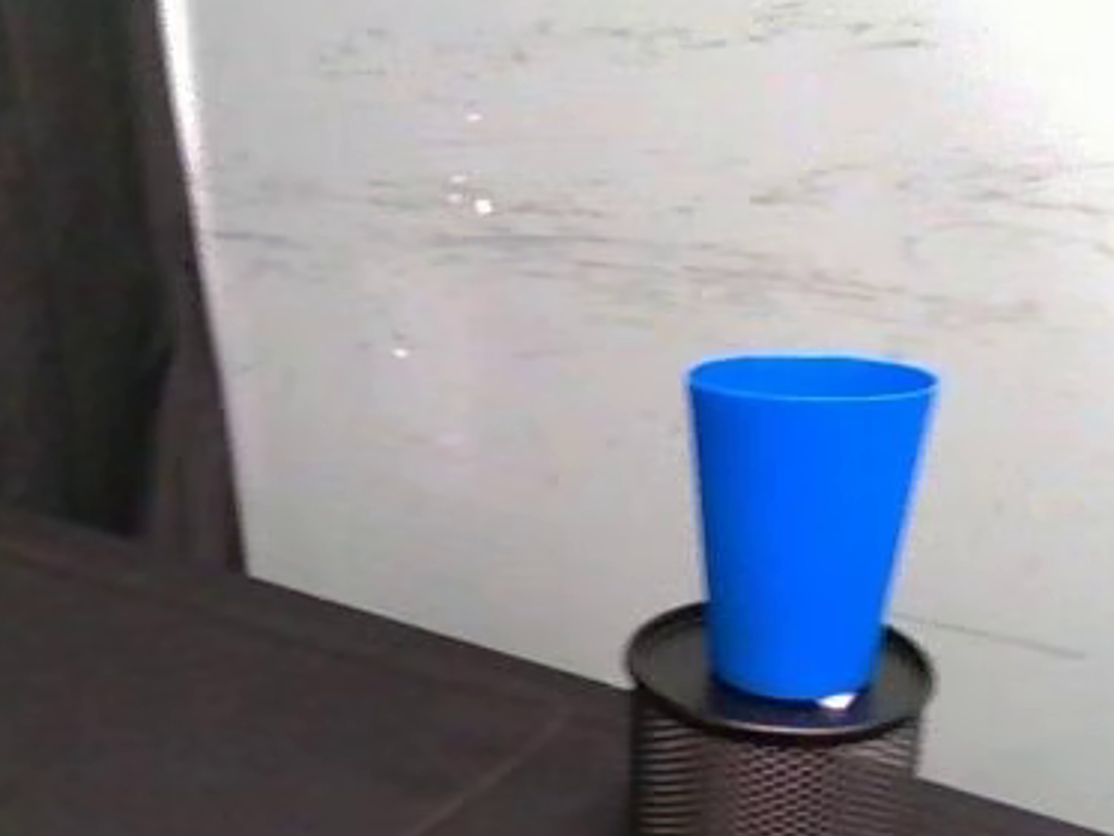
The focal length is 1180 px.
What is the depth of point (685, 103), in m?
0.723
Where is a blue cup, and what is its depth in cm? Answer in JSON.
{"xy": [804, 434], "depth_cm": 28.0}
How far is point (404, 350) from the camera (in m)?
0.930
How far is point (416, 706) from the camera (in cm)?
51.8
